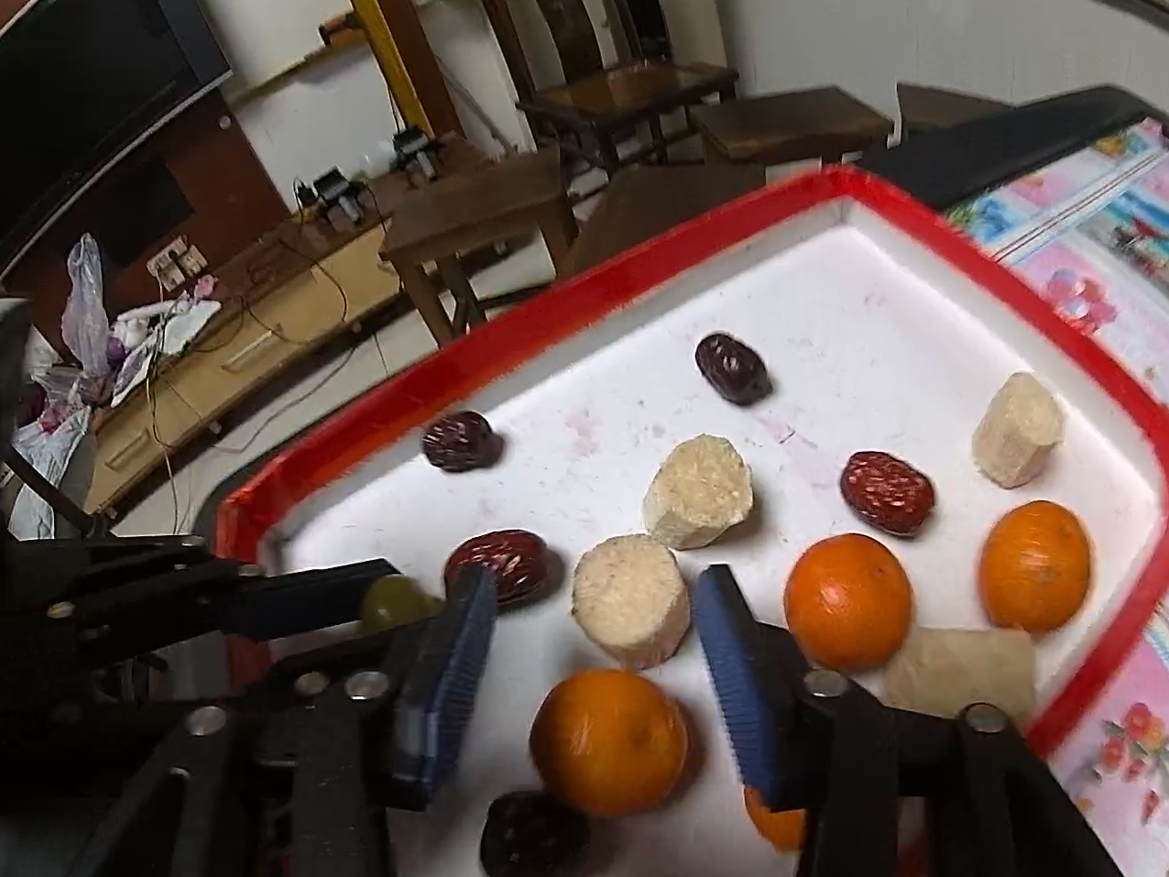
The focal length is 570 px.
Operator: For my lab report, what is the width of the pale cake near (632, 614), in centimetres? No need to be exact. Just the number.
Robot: 3
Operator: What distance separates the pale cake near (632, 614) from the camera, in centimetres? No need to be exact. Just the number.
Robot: 13
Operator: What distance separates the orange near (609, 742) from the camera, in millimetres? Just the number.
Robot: 106
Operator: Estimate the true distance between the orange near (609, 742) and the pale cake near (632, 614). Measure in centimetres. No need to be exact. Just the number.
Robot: 3
